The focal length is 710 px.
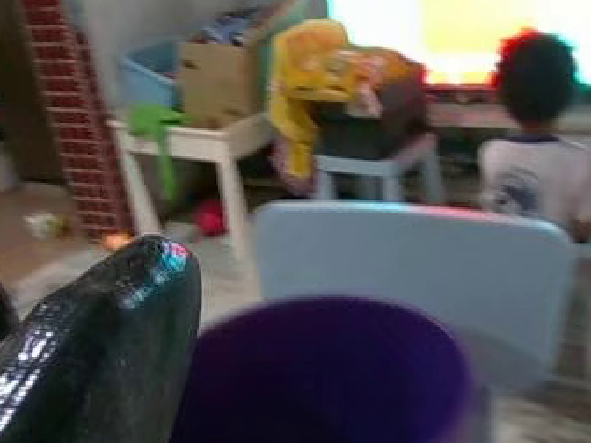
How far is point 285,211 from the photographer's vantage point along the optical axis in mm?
826

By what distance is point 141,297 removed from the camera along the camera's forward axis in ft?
0.26

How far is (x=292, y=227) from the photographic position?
0.83 m

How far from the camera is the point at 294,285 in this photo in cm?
84.1

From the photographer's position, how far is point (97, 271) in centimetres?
9.3

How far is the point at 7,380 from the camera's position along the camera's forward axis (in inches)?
2.68

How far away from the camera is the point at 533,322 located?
0.71m
